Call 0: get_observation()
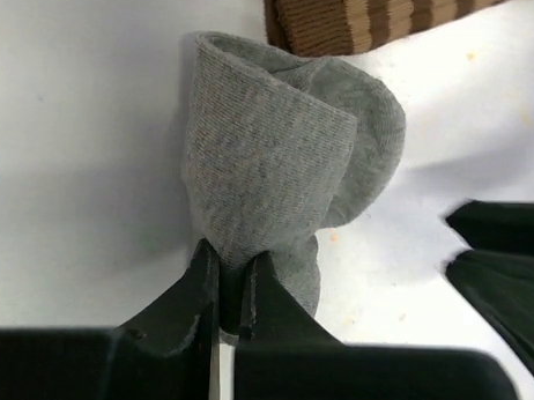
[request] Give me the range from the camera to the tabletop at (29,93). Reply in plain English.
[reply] 12.4 cm or so.
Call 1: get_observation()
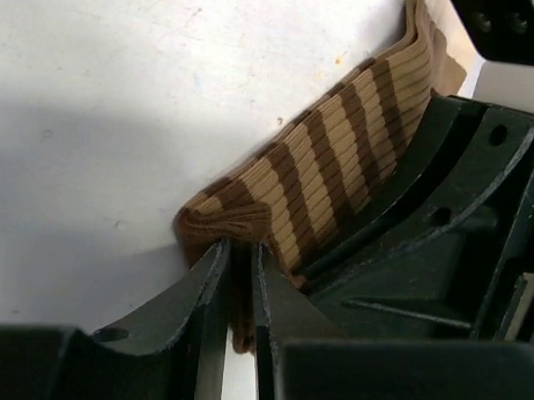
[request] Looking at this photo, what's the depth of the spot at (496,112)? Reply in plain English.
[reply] Roughly 15.8 cm from the viewpoint.
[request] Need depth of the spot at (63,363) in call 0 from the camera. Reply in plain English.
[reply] I'd estimate 3.2 cm.
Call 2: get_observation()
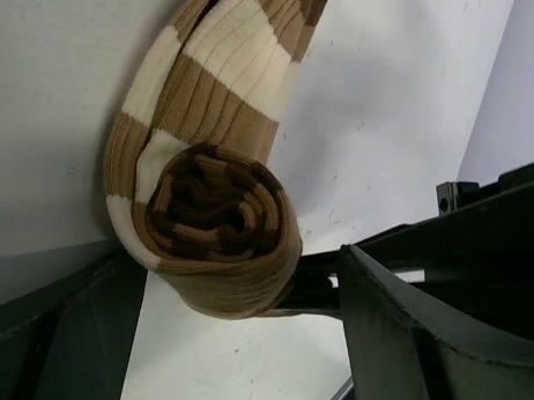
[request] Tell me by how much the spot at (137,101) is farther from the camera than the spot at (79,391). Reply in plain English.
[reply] The spot at (137,101) is 3.0 cm farther back.
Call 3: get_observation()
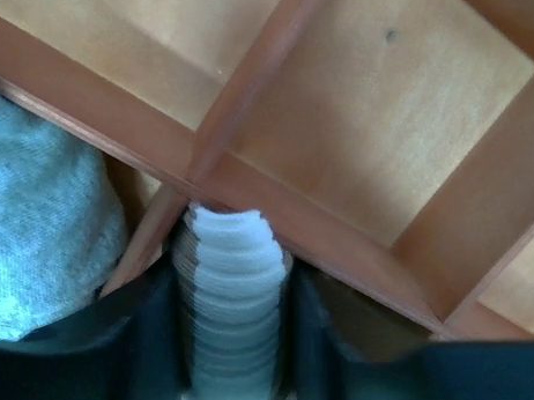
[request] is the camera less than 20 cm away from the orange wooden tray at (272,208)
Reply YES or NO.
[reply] YES
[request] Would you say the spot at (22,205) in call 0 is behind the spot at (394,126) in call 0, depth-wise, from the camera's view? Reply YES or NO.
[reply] NO
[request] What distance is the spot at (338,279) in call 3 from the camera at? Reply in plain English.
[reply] That's 12.6 cm.
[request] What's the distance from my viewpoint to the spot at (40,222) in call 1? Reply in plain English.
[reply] It's about 12.1 cm away.
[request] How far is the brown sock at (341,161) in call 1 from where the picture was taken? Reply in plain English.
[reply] 19.5 cm or so.
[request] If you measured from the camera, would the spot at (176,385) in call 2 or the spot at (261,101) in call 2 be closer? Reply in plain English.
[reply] The spot at (261,101) in call 2 is closer to the camera.
